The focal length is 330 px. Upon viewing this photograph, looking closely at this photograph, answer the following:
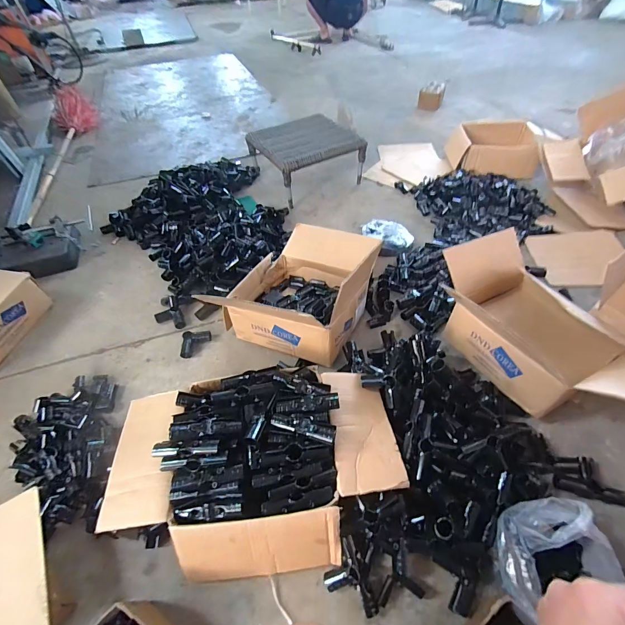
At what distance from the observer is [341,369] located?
893mm

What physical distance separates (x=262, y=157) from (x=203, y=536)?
1.64 meters

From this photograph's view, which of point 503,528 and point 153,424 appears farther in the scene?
point 153,424

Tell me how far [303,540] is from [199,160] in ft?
6.47

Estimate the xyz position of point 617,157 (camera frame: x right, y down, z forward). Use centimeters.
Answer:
(130.0, -65.9, 142.4)

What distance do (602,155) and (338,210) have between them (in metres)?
1.16

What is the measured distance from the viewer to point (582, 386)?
684 millimetres

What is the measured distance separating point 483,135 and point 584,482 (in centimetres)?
178.9

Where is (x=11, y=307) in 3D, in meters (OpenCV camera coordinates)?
(-0.914, -0.015, 1.019)

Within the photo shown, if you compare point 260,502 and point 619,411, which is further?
point 619,411

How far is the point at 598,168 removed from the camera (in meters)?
1.47

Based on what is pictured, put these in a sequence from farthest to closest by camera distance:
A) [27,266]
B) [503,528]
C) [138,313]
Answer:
[27,266] > [138,313] > [503,528]

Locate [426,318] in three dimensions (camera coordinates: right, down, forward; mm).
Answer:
(355, 20, 1041)

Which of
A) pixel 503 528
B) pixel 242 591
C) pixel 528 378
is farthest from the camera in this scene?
pixel 528 378

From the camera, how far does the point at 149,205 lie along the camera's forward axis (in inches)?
56.37

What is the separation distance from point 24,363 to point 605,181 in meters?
2.26

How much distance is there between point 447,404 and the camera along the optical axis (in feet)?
2.47

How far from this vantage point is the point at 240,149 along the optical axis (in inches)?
82.09

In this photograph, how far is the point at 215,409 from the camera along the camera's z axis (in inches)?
27.36

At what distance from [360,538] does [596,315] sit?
2.694ft

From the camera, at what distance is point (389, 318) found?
1.06 m

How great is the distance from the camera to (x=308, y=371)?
77.9 centimetres

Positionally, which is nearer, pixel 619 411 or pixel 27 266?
pixel 619 411
